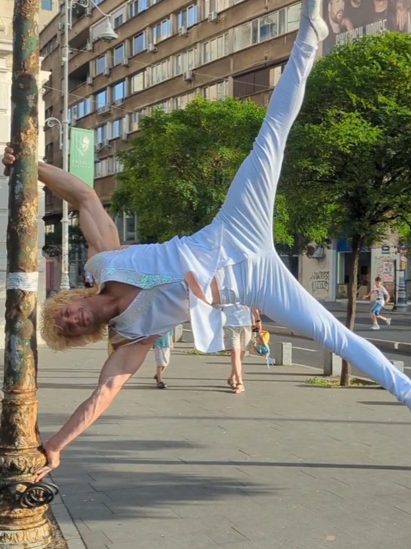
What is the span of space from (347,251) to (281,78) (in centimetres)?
4045

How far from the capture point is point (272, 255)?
385 centimetres

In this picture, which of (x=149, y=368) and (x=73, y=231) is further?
(x=73, y=231)

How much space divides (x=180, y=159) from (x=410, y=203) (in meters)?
9.98

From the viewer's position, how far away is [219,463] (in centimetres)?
661

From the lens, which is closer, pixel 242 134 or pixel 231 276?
pixel 231 276

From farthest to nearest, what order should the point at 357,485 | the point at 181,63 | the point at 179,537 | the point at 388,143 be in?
the point at 181,63, the point at 388,143, the point at 357,485, the point at 179,537

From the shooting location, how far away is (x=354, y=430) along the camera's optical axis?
802cm

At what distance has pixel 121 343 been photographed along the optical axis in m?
3.82

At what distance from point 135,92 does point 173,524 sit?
160 ft

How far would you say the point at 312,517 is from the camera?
5.18 m

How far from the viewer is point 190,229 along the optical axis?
60.6 feet

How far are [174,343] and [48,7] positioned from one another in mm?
46971

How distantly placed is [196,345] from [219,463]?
3326 mm

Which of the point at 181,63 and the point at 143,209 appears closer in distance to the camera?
the point at 143,209

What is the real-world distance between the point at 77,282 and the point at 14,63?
5518 cm

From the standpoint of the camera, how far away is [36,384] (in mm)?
4453

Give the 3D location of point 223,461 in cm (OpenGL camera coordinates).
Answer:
(16, -175, -667)

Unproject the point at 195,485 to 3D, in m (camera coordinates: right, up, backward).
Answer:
(-0.08, -1.76, -5.93)

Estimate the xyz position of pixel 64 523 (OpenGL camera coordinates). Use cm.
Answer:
(-100, -177, -505)

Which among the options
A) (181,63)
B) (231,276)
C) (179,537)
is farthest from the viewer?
(181,63)

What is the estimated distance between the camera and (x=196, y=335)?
3633 mm

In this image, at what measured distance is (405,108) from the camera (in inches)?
392
